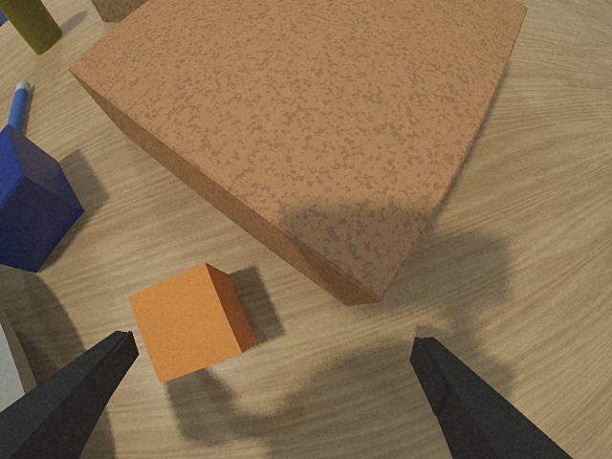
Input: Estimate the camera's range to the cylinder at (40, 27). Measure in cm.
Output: 13.3 centimeters
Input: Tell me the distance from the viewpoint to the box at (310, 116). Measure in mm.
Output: 70 millimeters
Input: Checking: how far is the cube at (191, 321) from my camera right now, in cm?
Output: 7.8 centimeters
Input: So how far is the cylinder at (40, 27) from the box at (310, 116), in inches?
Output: 10.1 inches
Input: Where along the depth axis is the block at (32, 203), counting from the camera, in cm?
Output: 8.5 centimeters
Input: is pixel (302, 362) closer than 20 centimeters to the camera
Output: yes
